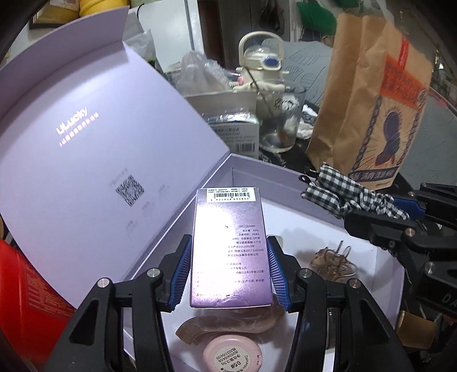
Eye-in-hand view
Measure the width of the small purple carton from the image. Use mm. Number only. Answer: 48
